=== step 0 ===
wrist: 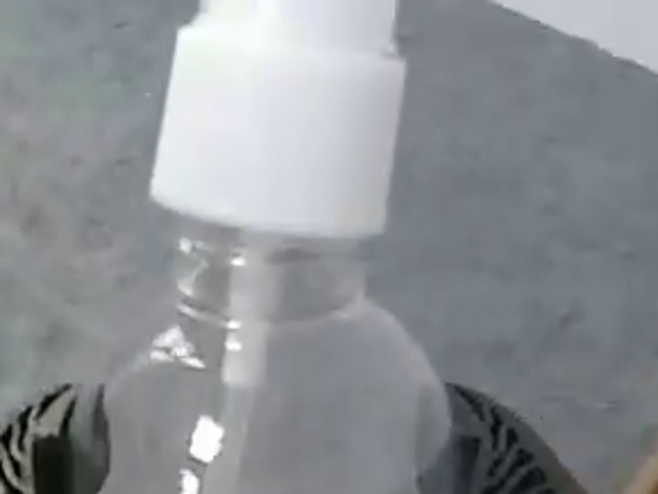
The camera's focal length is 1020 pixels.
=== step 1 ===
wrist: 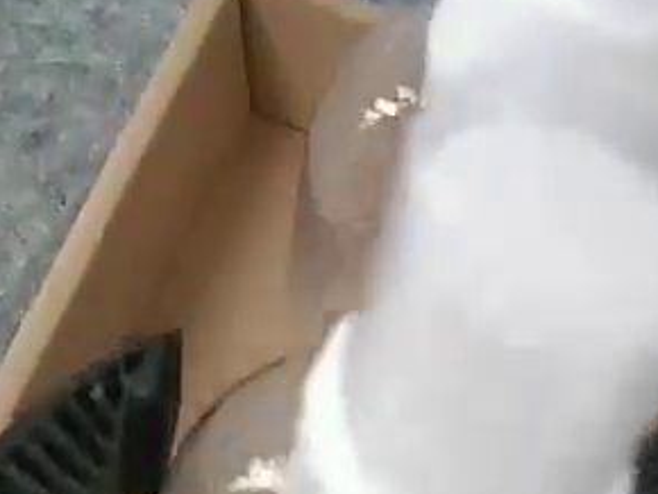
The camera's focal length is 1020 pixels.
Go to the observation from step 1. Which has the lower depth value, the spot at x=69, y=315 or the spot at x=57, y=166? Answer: the spot at x=69, y=315
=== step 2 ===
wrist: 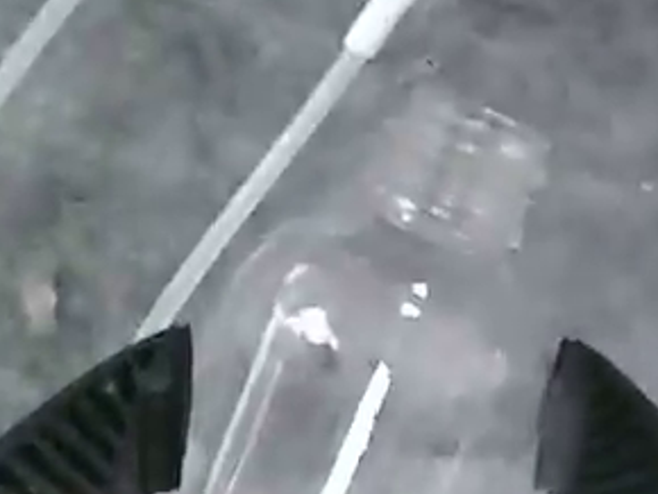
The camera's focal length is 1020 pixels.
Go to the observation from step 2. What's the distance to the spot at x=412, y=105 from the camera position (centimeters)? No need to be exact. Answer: 16 cm
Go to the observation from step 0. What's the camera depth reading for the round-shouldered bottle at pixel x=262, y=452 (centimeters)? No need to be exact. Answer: 11 cm
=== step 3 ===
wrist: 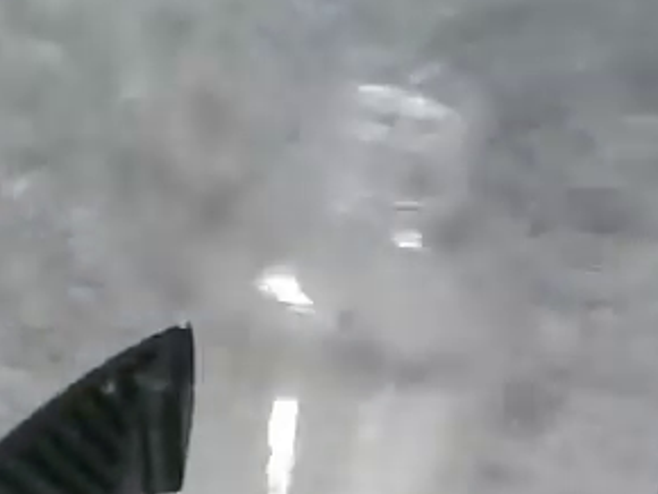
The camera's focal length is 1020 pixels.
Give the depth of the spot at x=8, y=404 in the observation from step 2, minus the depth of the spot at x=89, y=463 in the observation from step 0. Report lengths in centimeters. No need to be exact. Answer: 6 cm
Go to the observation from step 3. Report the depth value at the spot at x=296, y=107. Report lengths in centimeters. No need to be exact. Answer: 15 cm
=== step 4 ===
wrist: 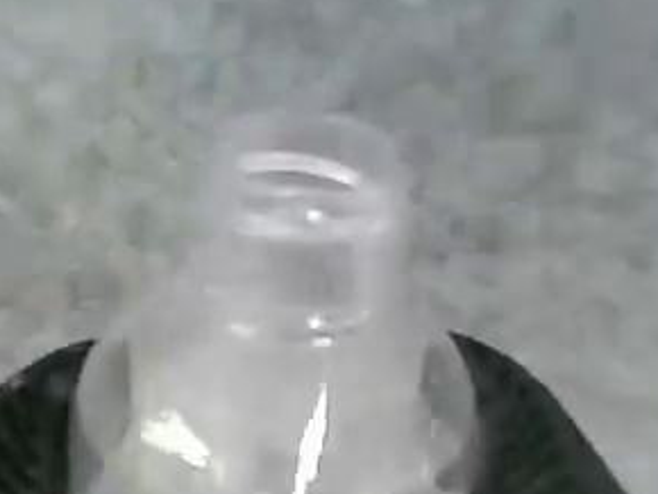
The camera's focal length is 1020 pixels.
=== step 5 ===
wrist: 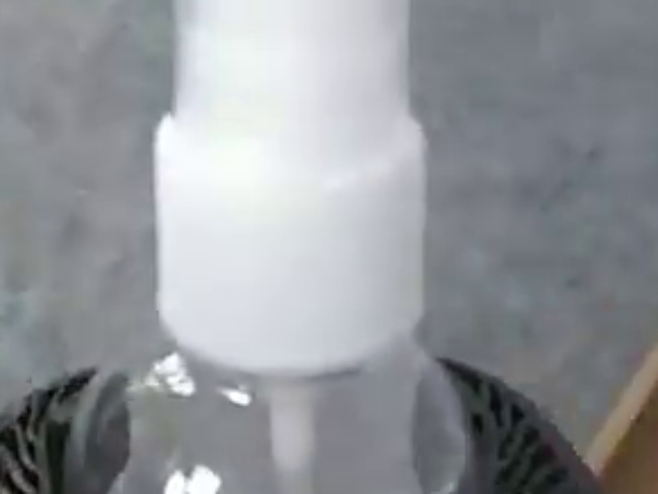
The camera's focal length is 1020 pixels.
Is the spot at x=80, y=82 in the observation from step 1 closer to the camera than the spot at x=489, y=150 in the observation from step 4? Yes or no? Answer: no
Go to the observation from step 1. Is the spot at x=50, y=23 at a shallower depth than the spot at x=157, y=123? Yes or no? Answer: no
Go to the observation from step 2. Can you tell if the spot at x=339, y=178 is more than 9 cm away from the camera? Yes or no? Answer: yes
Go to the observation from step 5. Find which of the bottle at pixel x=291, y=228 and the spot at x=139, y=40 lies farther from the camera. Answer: the spot at x=139, y=40
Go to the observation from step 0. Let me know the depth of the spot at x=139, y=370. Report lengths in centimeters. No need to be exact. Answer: 12 cm
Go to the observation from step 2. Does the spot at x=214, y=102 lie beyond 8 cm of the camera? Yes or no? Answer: yes
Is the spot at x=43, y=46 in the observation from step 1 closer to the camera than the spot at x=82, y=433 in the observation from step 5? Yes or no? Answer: no
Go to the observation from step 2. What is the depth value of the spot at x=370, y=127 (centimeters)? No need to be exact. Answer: 16 cm
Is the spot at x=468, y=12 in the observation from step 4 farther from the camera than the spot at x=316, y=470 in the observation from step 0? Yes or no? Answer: yes
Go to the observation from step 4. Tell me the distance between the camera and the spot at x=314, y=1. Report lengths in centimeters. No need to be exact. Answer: 16 cm
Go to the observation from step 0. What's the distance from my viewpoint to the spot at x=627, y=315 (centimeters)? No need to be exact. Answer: 44 cm
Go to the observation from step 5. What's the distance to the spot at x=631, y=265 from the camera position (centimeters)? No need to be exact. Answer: 40 cm
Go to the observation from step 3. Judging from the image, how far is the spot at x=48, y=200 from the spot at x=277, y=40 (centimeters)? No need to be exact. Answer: 4 cm
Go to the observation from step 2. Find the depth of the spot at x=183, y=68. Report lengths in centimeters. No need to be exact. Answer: 16 cm
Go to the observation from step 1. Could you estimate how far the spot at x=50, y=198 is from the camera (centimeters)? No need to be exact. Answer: 27 cm
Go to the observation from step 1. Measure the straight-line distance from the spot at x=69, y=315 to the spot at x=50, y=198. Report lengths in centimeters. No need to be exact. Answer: 8 cm
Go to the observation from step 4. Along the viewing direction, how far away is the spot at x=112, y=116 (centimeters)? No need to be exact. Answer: 16 cm
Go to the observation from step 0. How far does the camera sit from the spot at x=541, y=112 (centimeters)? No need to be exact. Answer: 51 cm
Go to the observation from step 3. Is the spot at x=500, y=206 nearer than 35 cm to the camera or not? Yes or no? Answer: yes
